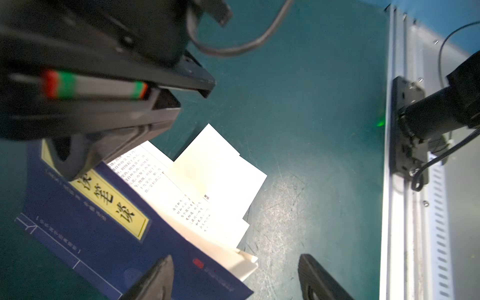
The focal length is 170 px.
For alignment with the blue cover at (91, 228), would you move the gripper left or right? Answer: left
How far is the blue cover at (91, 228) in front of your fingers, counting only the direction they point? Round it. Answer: Close to 3 cm.
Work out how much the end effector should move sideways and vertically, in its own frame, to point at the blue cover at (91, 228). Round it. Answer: Move the gripper 12 cm to the left and 2 cm down.
